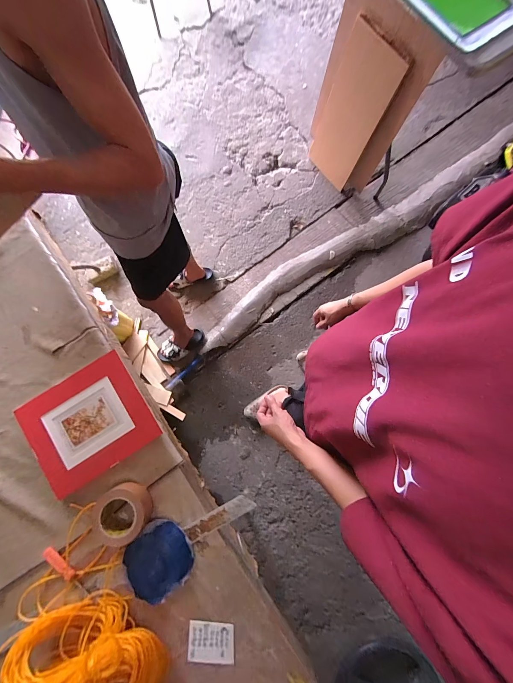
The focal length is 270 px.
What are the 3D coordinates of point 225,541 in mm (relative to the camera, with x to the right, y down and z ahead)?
(-75, 476, 640)

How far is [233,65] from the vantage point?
181.0 centimetres

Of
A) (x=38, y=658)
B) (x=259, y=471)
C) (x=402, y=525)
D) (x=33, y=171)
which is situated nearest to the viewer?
(x=402, y=525)

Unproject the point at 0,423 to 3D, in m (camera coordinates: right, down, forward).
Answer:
(-0.632, 0.203, 0.662)

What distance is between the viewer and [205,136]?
1.696m

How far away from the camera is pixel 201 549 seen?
2.032 ft

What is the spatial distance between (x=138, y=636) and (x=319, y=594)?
42.98 inches

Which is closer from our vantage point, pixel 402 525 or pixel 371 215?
pixel 402 525

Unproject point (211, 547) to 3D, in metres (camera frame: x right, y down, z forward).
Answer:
(-0.104, 0.477, 0.620)

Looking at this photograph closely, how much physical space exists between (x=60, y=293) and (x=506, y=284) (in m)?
0.873

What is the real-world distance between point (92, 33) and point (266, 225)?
1.301 m

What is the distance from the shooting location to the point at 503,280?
0.720 feet

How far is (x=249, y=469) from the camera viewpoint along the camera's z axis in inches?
54.05

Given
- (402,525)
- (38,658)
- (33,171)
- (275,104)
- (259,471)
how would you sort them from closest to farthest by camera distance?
(402,525) < (33,171) < (38,658) < (259,471) < (275,104)

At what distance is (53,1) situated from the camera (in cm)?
33.0

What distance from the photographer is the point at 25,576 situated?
614 mm

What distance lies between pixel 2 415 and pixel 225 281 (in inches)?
44.02

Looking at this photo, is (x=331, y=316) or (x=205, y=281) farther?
(x=205, y=281)

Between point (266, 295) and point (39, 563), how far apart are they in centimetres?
130.0

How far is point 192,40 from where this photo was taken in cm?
184.3

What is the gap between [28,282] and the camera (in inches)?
28.11

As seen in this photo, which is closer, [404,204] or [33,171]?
[33,171]

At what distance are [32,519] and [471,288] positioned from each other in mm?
950
